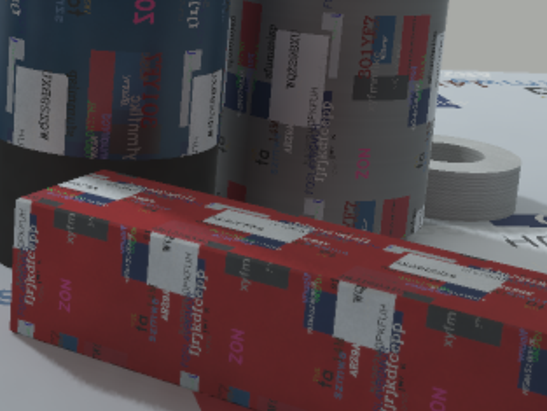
Question: closer to camera: the box near x=439, y=357 or point x=528, y=112?
[A] point x=528, y=112
[B] the box near x=439, y=357
Answer: B

Question: Estimate the distance between the camera and the jar near x=334, y=62.
[A] 44.2 cm
[B] 84.4 cm
Answer: A

Question: distance from camera to point x=186, y=362?
[A] 330.9 cm
[B] 156.3 cm
[C] 73.9 cm
[D] 34.9 cm
Answer: D

